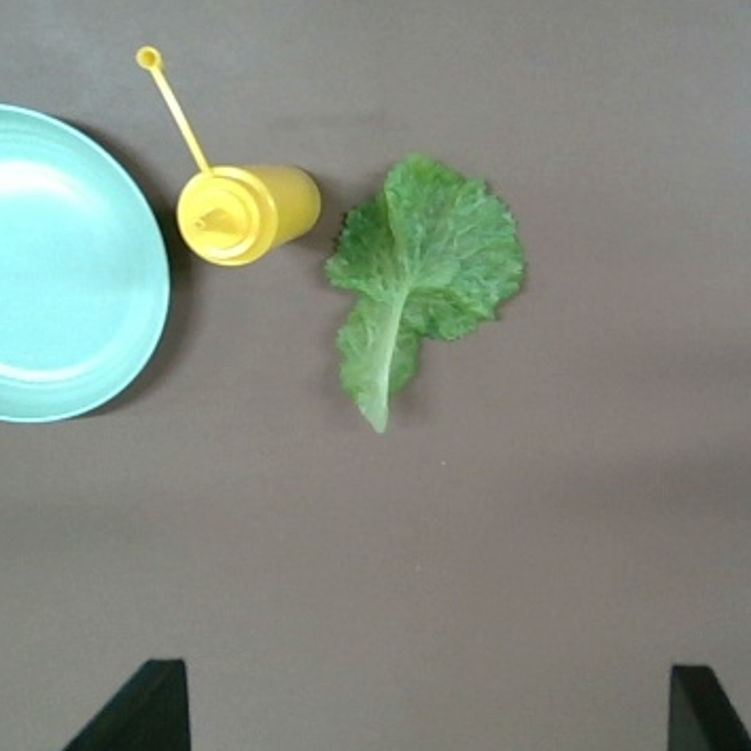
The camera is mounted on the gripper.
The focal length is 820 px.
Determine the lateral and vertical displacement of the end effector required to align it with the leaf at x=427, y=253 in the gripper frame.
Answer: left by 2.6 cm, up by 10.1 cm
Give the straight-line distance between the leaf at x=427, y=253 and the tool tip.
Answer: ~38.6 cm
